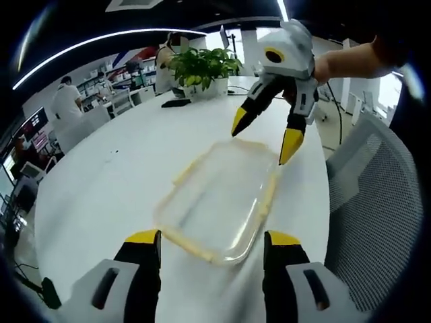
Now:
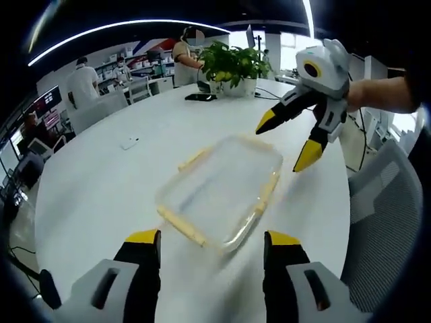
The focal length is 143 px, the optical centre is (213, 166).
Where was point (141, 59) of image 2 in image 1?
[121, 71]
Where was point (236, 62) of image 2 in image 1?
[205, 65]
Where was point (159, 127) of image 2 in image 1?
[137, 137]
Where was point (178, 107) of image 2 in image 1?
[157, 115]
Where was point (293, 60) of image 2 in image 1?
hidden
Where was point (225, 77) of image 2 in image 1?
[195, 80]
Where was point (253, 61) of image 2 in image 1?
[222, 61]
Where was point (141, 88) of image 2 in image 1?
[123, 100]
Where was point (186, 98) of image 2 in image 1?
[162, 106]
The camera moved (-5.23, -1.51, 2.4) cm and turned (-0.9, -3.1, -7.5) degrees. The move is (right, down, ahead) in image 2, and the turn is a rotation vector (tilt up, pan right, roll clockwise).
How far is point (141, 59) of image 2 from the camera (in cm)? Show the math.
Same point in image 1: (121, 71)
Lens distortion: too large to triangulate
Depth ≈ 372.9 cm
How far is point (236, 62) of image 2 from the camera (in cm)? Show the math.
Same point in image 1: (205, 65)
Lens distortion: too large to triangulate
Depth ≈ 56.1 cm
